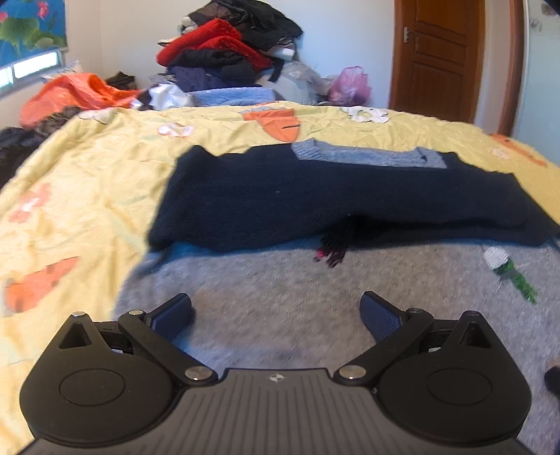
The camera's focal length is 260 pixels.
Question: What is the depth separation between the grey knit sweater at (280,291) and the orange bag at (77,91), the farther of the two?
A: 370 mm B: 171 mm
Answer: A: 370 mm

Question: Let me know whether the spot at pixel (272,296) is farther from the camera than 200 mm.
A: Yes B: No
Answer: B: No

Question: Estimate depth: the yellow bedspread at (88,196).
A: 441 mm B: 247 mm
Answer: B: 247 mm

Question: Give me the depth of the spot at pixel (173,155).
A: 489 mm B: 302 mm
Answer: B: 302 mm

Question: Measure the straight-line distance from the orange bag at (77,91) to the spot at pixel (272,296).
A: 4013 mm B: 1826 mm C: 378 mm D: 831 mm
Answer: D: 831 mm

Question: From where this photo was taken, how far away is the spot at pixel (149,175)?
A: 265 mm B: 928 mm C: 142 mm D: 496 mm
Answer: A: 265 mm

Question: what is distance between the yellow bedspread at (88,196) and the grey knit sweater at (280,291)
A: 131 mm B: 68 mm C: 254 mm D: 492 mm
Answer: C: 254 mm

